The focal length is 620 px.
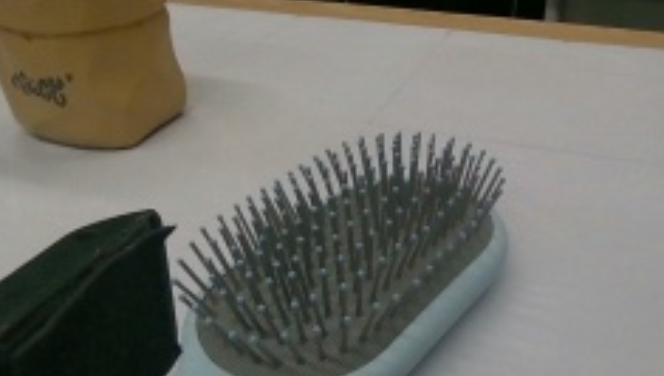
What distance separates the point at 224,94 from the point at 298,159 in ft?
0.30

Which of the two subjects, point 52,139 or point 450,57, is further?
point 450,57

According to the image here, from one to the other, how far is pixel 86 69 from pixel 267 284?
166 millimetres

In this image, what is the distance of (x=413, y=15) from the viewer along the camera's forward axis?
1.591 ft

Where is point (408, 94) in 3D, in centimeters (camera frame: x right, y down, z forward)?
(4.4, -5.2, 34.3)

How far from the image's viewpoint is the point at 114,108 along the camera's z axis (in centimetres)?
30.3

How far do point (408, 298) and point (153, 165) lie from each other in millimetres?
171

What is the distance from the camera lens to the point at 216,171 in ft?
0.95

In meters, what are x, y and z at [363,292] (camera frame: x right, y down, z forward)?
(0.009, 0.029, 0.168)

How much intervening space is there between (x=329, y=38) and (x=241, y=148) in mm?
157

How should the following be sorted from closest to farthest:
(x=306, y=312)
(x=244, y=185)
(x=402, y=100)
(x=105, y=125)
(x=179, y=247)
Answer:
(x=306, y=312) → (x=179, y=247) → (x=244, y=185) → (x=105, y=125) → (x=402, y=100)

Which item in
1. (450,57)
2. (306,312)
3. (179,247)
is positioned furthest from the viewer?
(450,57)

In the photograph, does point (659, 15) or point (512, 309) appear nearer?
point (512, 309)

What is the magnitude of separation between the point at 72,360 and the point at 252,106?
11.20 inches

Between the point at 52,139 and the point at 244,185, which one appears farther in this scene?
the point at 52,139

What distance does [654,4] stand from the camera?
1479 mm

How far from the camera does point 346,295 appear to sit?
0.554 ft

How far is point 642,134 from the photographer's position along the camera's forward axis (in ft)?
0.92

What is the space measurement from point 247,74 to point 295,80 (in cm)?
3.2

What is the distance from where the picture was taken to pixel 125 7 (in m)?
0.29

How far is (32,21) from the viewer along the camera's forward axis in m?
0.28

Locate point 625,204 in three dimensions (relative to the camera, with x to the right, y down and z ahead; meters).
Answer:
(0.119, 0.007, 0.236)

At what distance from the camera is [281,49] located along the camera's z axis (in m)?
0.42
